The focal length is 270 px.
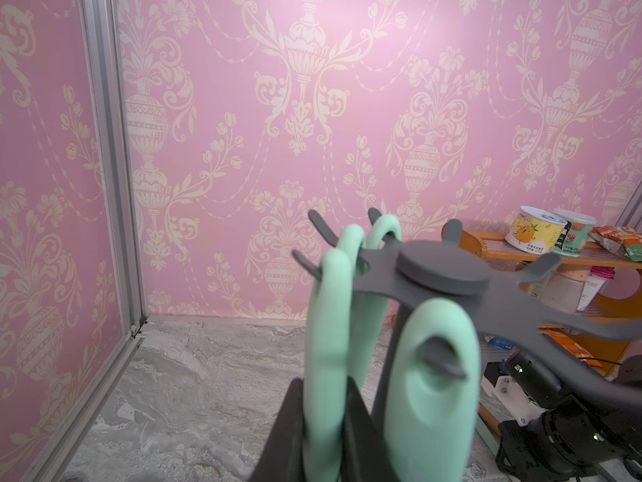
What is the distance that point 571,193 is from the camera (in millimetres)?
661

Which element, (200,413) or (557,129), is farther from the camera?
(557,129)

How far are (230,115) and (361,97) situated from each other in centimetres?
25.3

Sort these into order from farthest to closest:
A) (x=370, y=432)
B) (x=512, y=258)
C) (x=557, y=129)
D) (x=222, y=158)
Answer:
(x=557, y=129) > (x=222, y=158) > (x=512, y=258) > (x=370, y=432)

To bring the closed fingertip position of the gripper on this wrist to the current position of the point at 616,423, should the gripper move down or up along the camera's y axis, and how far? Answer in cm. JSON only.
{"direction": "down", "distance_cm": 12.5}

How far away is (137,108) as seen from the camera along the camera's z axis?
1.590 feet

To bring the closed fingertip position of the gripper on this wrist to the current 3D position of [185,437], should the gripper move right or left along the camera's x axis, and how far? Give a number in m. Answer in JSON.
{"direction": "left", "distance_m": 0.204}

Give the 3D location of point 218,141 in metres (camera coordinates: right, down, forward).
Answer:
(-0.199, -0.181, 0.522)

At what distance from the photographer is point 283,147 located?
21.28 inches

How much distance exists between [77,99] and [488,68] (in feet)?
2.373

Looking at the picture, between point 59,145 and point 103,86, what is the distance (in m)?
0.125

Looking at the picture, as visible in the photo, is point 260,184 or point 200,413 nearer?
point 200,413

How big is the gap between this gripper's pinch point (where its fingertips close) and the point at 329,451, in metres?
0.024

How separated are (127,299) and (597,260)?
95.9cm

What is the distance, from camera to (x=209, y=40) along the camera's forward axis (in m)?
0.459

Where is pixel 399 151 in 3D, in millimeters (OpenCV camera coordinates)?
(166, -178, 571)

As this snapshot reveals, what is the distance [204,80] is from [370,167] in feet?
1.153

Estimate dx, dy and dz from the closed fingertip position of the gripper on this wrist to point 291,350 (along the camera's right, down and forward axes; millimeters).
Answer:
(-64, 171, 493)

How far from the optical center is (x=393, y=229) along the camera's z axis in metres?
0.115

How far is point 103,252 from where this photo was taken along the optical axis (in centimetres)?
51.0

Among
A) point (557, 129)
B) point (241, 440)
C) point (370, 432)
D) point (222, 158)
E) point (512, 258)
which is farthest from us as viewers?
point (557, 129)

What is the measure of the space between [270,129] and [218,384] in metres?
0.455

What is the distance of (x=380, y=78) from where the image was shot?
0.514 metres

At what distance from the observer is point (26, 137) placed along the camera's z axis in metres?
0.330

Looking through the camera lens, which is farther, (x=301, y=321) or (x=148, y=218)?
(x=301, y=321)

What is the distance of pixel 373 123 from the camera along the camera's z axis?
54.3 cm

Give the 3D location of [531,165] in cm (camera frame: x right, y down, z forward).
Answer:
(48.7, -16.5, 61.9)
